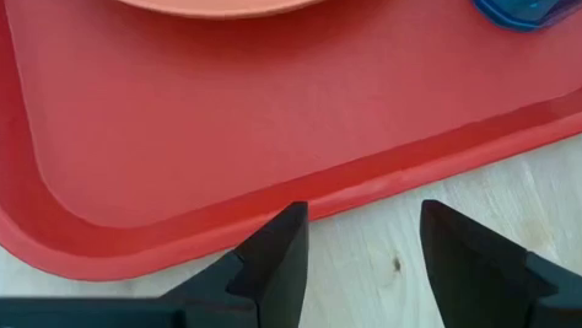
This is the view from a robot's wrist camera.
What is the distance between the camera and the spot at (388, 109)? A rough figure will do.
8in
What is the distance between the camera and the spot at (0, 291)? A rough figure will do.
8in
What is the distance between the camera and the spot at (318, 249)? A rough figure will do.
7in
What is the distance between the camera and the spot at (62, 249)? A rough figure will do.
7in
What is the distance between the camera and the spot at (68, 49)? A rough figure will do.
8in
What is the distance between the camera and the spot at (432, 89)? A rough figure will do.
8in
